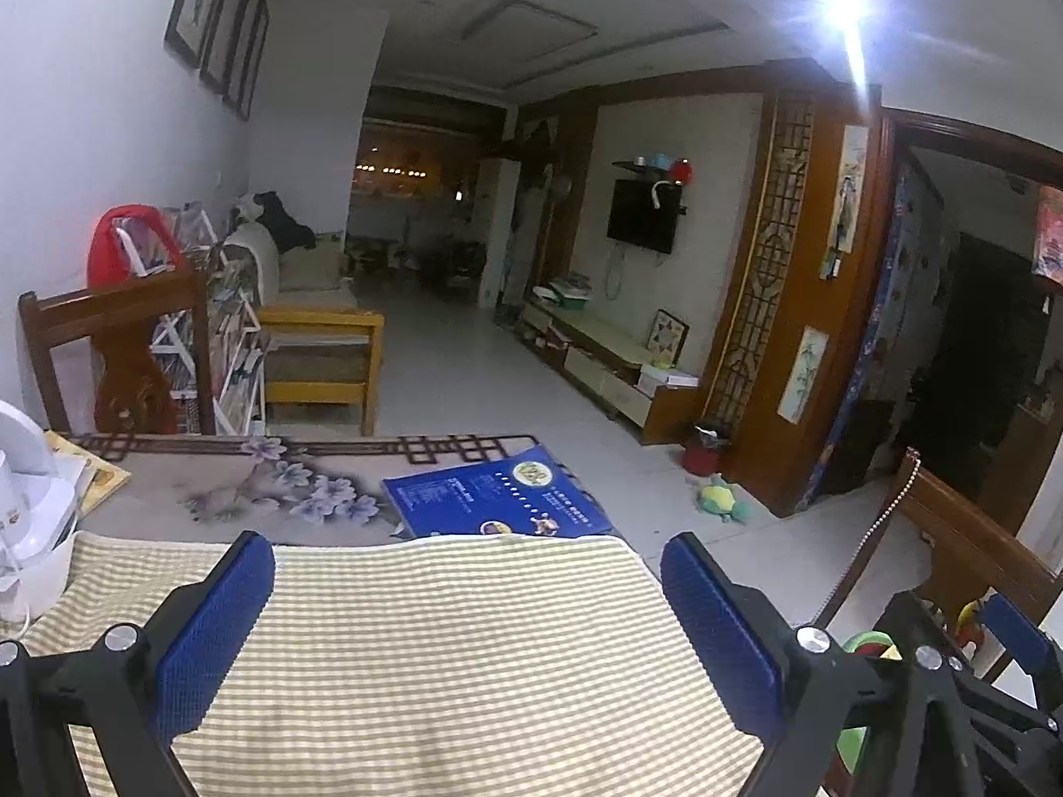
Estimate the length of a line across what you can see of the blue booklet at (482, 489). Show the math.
Actual span ~ 28.7 cm
Edge pixels: (381, 489), (587, 491)
Span in pixels = sqrt((587 - 381)**2 + (491 - 489)**2) = 206 px
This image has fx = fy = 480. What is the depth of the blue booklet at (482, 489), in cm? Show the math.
Depth = focal length * actual span / span in pixels = 480 * 28.7 / 206 = 66.9 cm
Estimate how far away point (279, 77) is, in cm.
257.8
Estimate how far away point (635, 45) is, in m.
2.42
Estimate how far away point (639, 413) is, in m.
2.68
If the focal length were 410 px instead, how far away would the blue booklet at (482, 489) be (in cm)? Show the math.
Depth = focal length * actual span / span in pixels = 410 * 28.7 / 206 = 57.1 cm
